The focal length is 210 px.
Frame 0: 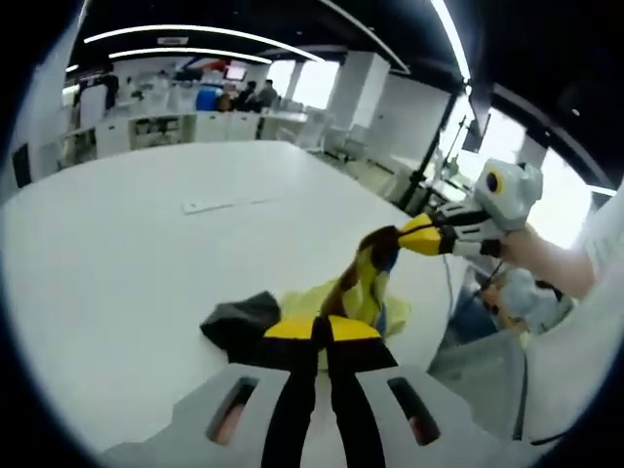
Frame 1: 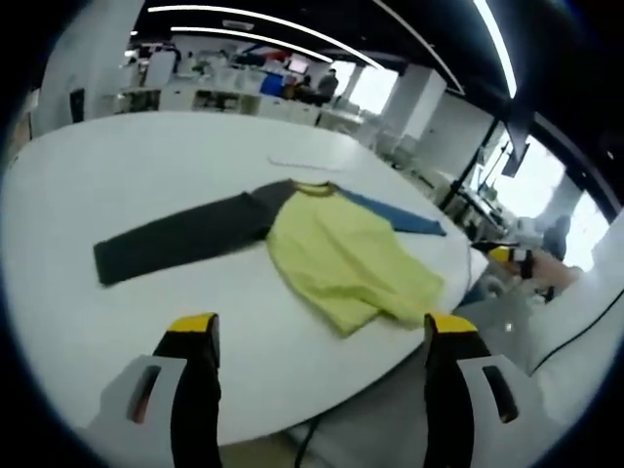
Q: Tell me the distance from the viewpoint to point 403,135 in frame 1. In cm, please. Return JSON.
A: {"estimate_cm": 352.3}
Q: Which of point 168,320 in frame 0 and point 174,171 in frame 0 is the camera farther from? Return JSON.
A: {"estimate": "point 174,171 in frame 0"}
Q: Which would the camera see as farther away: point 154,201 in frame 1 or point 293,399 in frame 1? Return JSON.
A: {"estimate": "point 154,201 in frame 1"}
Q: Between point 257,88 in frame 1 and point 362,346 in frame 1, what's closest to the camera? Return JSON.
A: {"estimate": "point 362,346 in frame 1"}
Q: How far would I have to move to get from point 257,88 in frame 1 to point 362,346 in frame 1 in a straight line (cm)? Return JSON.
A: {"estimate_cm": 263.3}
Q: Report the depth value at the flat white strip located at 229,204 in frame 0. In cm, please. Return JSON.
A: {"estimate_cm": 49.9}
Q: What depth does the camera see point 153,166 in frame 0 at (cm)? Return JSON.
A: {"estimate_cm": 54.6}
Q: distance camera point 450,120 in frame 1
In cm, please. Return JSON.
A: {"estimate_cm": 369.6}
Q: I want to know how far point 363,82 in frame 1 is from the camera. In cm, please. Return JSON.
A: {"estimate_cm": 497.2}
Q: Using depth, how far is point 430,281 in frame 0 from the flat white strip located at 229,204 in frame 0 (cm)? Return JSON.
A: {"estimate_cm": 56.7}
